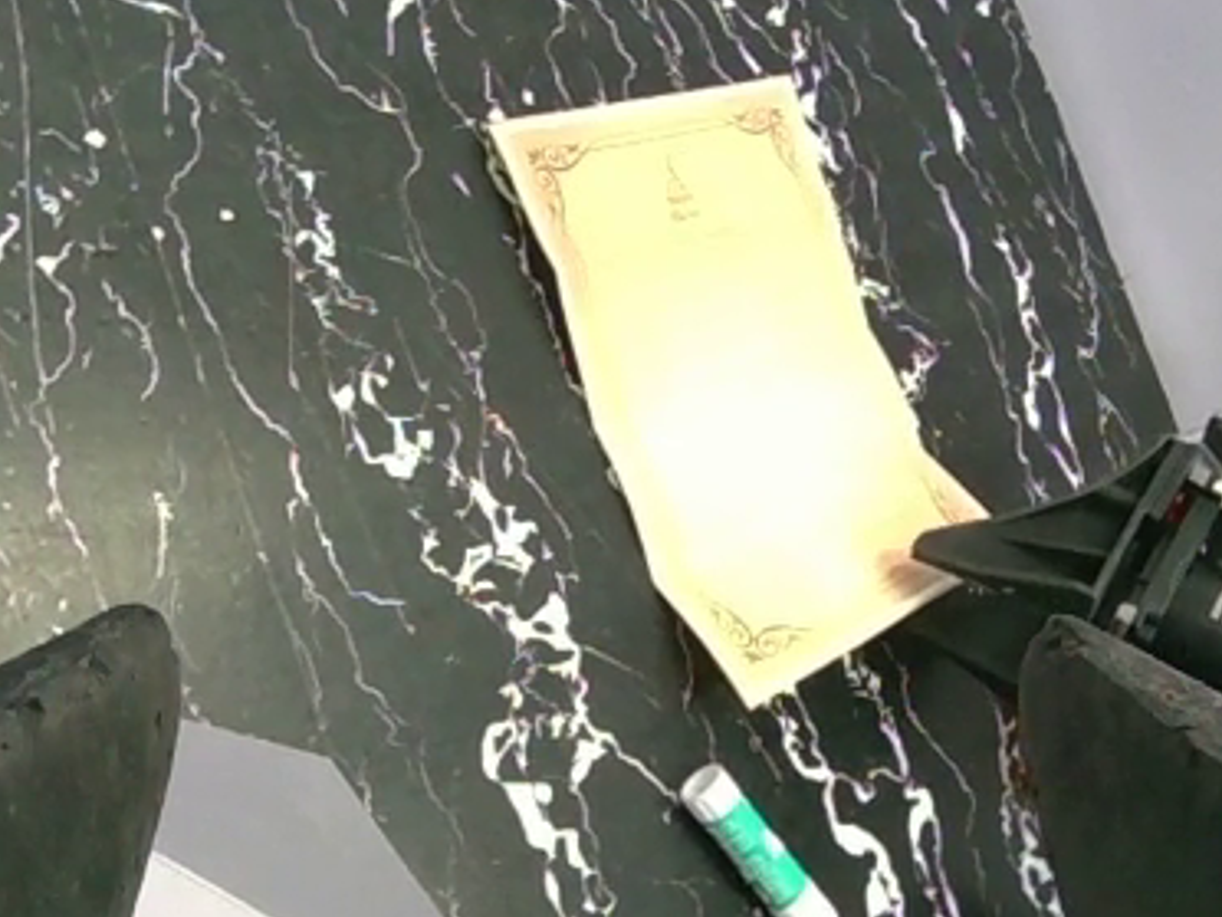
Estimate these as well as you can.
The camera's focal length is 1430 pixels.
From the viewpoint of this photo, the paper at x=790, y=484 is 62.8 centimeters away.
